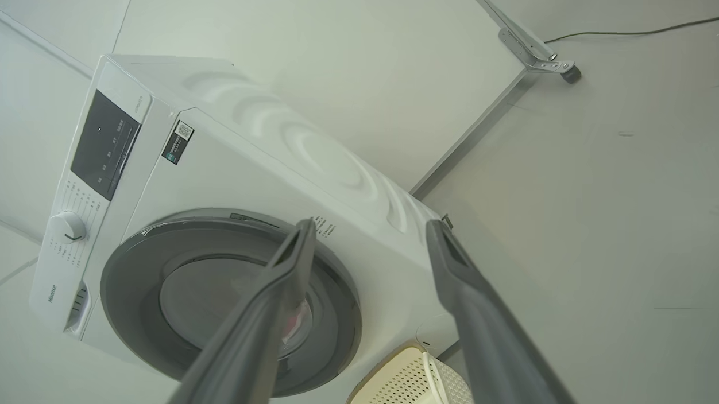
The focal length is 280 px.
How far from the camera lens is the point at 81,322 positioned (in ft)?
1.75

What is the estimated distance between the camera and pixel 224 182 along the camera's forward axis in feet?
1.45

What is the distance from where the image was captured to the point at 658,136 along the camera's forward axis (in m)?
0.50

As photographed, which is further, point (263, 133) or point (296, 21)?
point (296, 21)

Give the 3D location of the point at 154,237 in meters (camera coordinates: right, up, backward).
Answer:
(-0.335, -0.058, -0.450)

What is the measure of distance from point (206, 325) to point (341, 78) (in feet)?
2.53

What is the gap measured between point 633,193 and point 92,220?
3.103 ft

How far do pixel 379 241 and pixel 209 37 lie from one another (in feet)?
2.61

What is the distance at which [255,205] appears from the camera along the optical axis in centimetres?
45.3

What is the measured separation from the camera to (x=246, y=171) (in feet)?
1.43

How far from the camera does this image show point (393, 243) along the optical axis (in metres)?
0.51

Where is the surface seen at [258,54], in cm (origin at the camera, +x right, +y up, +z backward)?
(-29.9, 43.7, -86.3)

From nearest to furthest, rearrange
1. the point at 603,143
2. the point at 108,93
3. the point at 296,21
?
the point at 108,93
the point at 603,143
the point at 296,21

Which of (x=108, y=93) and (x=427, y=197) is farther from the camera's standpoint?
(x=427, y=197)

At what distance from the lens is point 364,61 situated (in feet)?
2.90

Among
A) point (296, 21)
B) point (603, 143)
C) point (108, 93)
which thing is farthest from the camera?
point (296, 21)

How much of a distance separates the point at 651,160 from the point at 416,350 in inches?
21.77

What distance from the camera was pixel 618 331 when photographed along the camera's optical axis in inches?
14.93

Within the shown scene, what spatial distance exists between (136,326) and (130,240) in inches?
7.23

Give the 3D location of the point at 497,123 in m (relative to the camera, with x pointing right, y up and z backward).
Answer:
(0.485, 0.277, -1.015)

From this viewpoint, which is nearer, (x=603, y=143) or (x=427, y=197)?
(x=603, y=143)

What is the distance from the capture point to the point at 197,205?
1.482 ft

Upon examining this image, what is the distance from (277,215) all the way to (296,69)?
606 mm
